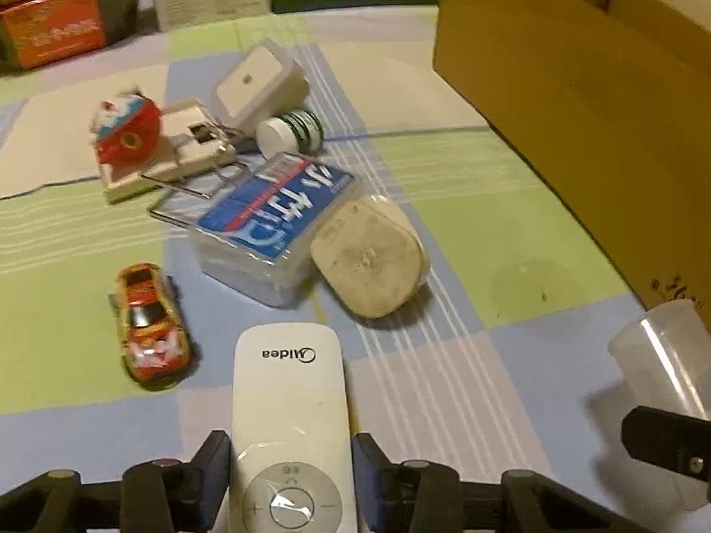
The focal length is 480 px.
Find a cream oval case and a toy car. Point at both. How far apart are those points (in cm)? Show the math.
Cream oval case: pixel (369, 263), depth ≈ 20.4 cm
Toy car: pixel (152, 321), depth ≈ 19.9 cm
Gap across the image ≈ 9.6 cm
Depth gap = 20.4 - 19.9 = 0.5 cm
Distance = √(gap across the image² + depth gap²) = √(9.6² + 0.5²) = 9.6 cm
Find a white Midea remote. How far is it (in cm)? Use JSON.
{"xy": [290, 427], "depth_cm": 15.7}
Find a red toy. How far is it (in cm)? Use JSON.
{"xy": [128, 132], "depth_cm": 26.9}
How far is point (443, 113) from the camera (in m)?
0.335
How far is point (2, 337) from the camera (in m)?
0.218
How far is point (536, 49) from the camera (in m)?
0.239
